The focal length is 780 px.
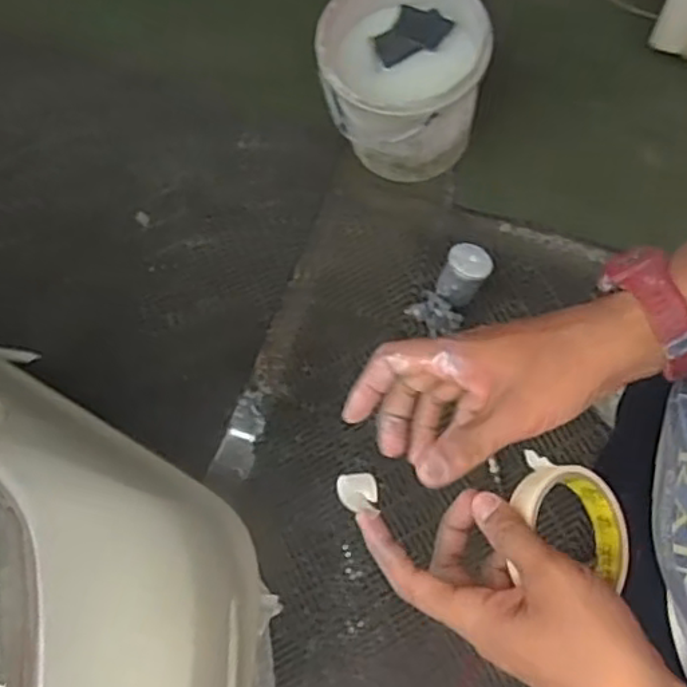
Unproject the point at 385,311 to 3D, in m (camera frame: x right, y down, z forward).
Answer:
(0.081, -0.063, 1.499)

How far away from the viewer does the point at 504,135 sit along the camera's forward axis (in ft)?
5.05

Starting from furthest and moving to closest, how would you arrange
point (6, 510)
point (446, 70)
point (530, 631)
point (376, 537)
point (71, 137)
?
point (71, 137)
point (446, 70)
point (6, 510)
point (376, 537)
point (530, 631)

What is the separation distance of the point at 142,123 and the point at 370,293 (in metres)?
0.59

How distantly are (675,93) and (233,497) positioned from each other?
1.16 metres

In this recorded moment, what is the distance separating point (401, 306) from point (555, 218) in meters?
0.38

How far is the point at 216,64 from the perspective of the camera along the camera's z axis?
1.82 metres

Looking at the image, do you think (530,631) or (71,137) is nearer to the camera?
(530,631)

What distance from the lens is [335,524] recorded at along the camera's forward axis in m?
1.42

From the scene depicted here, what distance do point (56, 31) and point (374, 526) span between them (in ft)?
5.46

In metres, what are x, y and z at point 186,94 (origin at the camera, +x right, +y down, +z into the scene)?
(-0.316, -0.506, 1.591)

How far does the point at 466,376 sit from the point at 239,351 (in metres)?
1.10

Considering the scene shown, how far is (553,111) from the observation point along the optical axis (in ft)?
5.03

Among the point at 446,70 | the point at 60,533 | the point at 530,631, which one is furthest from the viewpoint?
the point at 446,70

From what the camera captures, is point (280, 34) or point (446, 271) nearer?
point (446, 271)

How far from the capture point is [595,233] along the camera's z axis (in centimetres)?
157.6

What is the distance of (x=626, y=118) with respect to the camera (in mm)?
1517

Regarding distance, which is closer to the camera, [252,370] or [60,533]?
[60,533]

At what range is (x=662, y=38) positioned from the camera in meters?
1.46

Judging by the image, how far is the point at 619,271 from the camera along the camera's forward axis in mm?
432

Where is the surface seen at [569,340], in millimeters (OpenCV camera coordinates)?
(122, -2, 411)

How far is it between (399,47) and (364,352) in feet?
1.86

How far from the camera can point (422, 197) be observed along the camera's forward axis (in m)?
1.56
